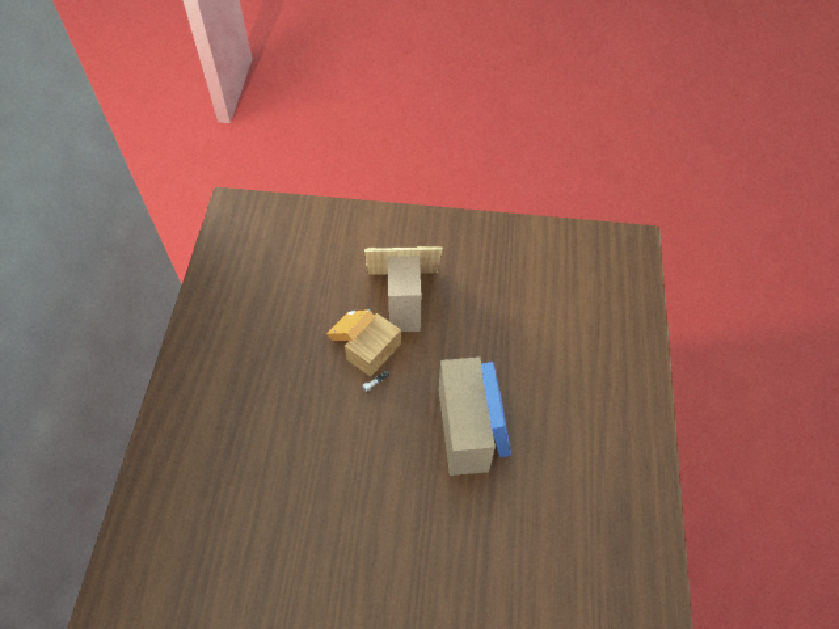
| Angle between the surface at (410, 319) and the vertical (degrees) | 0 |
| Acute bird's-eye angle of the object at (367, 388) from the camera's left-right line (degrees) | 39 |
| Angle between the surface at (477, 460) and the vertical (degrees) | 0 |
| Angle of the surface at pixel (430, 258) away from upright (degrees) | 21 |
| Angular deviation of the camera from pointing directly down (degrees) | 32 |
